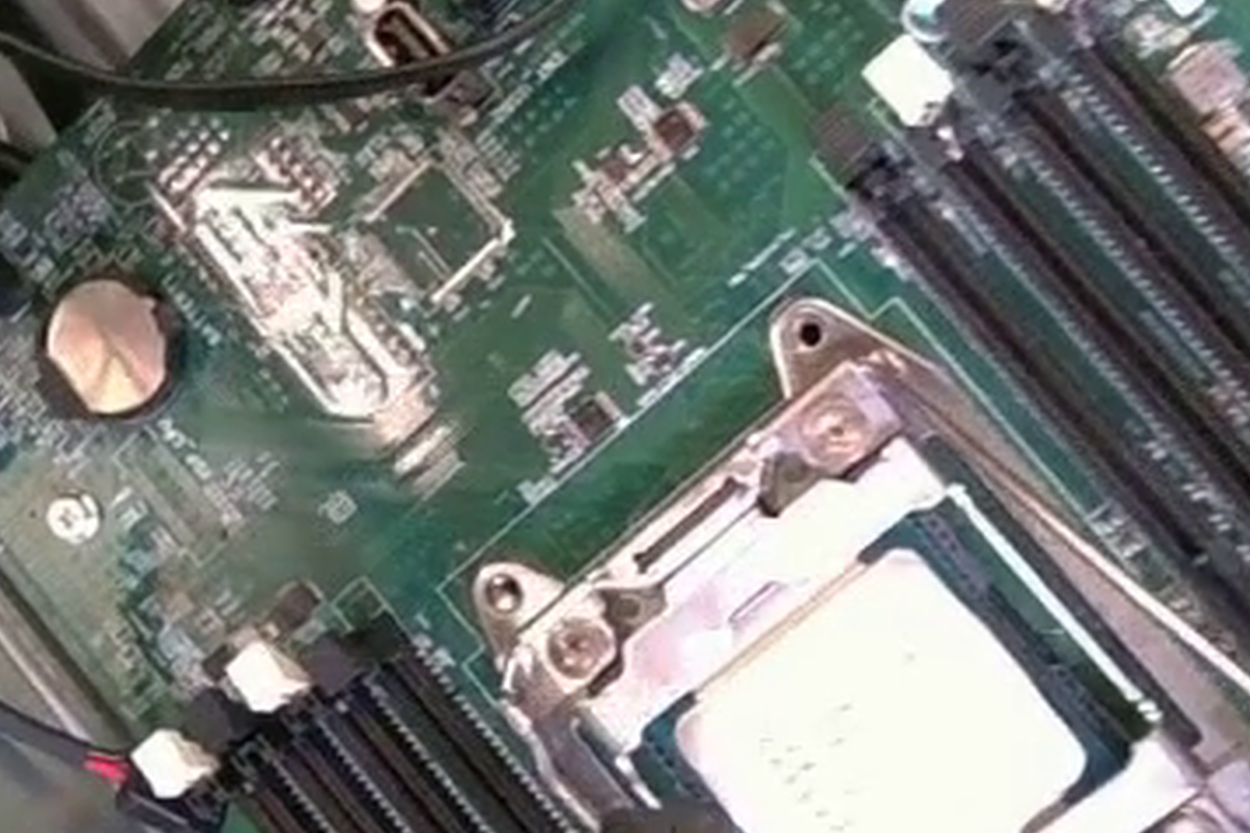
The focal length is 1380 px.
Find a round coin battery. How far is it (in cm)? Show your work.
Pixel: (110, 344)
Edges: (72, 284), (151, 404)
Apparent span = sqrt((151 - 72)^2 + (404 - 284)^2) = 144 px
Real span ≈ 2.2 cm
Distance from the camera = focal length * real span / apparent span = 1380 * 2.2 / 144 = 21.1 cm
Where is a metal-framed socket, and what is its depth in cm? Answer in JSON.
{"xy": [894, 670], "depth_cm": 18.0}
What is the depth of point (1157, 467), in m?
0.174
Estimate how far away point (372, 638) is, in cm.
19.5
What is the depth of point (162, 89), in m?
0.171
